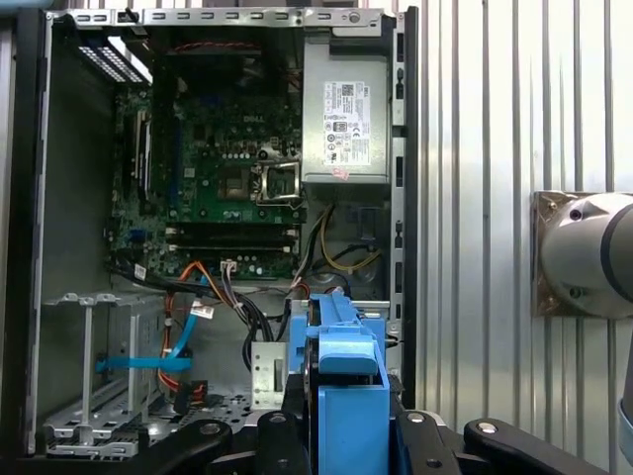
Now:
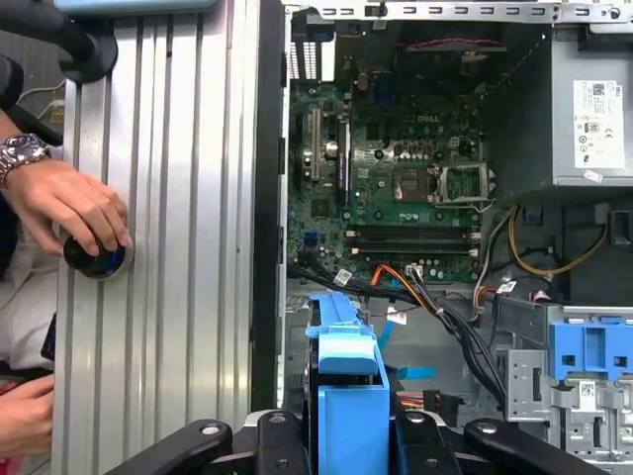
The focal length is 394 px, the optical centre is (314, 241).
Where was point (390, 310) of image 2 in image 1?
[195, 304]
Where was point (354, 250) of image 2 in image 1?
[171, 247]
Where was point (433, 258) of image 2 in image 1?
[252, 255]
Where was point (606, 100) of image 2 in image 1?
[355, 100]
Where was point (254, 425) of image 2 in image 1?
on the gripper
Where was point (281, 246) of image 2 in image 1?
[37, 242]
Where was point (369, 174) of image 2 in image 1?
[195, 173]
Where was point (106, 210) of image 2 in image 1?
out of view
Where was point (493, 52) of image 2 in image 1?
[253, 55]
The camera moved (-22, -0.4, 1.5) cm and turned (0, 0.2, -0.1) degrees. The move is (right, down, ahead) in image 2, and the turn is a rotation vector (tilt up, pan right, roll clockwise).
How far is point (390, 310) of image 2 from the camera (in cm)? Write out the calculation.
In image 1: (195, 304)
Lens distortion: small
With the camera's turn undone = (195, 304) rotated by (0, -0.2, 0.1) degrees = (193, 304)
Disparity in x = 193 − 390 = -197 px
Pixels from centre = 193 − 314 = -121 px
Depth = (focal length × move right − pixels from centre × move ahead) ÷ disparity = (394 × (-22) − (-121) × 1.5) ÷ (-197) = (-8668 − (-181.5)) ÷ (-197) = -8486.5 ÷ (-197) = 43.1 cm
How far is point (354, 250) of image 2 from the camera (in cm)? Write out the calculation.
In image 1: (171, 247)
Lens distortion: small
With the camera's turn undone = (171, 247) rotated by (0, -0.2, 0.1) degrees = (169, 247)
Disparity in x = 169 − 354 = -185 px
Pixels from centre = 169 − 314 = -145 px
Depth = (focal length × move right − pixels from centre × move ahead) ÷ disparity = (394 × (-22) − (-145) × 1.5) ÷ (-185) = (-8668 − (-217.5)) ÷ (-185) = -8450.5 ÷ (-185) = 45.7 cm
